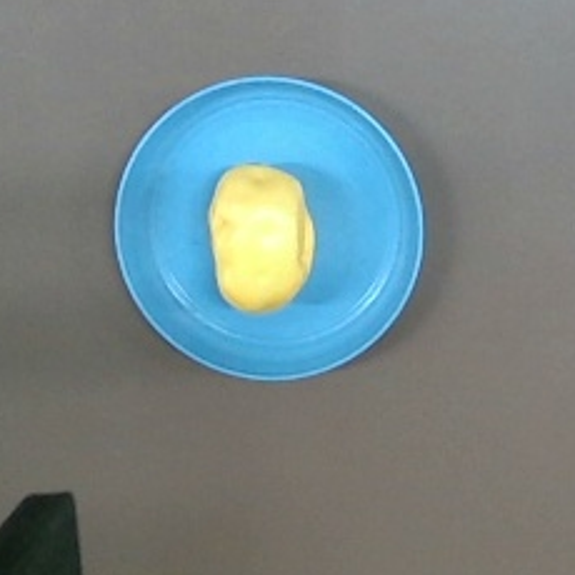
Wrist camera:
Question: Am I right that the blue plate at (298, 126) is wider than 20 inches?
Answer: Nope.

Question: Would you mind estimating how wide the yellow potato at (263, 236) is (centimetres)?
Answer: Around 6.2 centimetres across.

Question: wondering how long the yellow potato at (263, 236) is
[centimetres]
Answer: It's 9.0 centimetres long.

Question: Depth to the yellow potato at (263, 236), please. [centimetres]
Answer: Approximately 58.4 centimetres.

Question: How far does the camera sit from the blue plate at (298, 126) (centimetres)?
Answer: 62.7 centimetres or so.

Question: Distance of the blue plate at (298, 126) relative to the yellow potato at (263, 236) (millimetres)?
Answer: Best guess: 82 millimetres.

